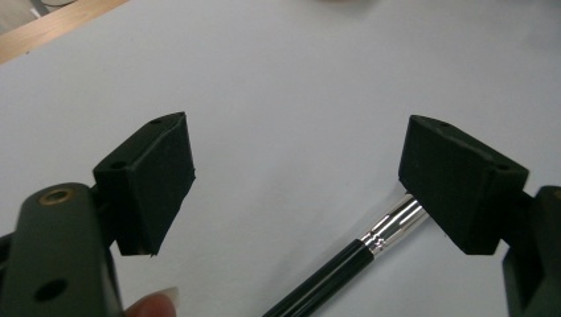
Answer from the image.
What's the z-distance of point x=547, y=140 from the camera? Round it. 24cm
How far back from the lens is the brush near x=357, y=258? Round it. 18cm
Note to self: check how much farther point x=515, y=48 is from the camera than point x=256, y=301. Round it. 13cm
